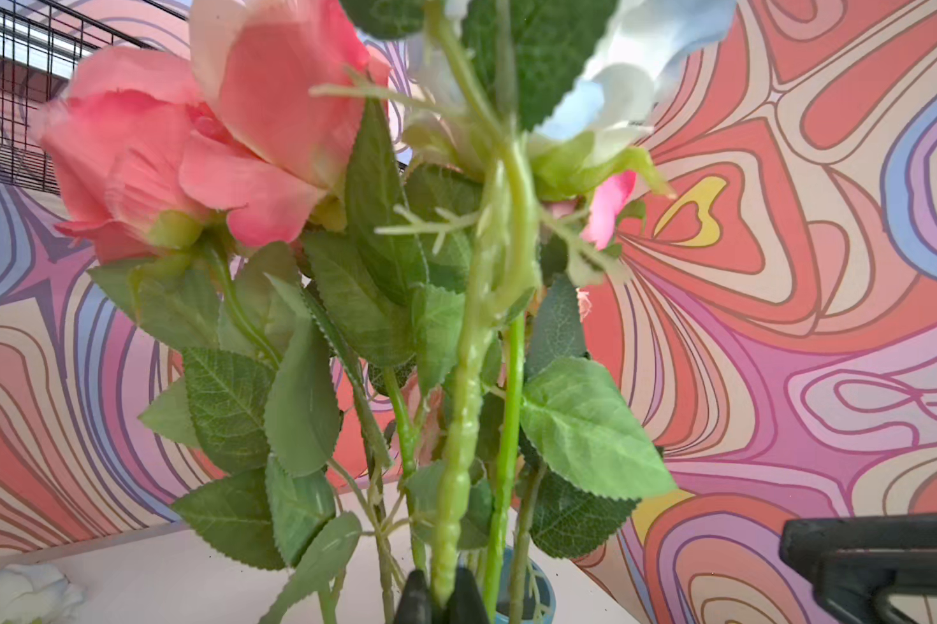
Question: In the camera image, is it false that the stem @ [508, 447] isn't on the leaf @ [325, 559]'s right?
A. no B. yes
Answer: B.

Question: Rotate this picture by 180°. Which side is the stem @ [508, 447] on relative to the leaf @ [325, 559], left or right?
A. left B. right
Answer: A.

